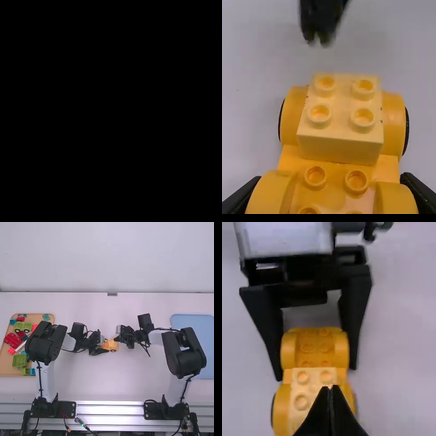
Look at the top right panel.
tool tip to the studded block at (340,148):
24 millimeters.
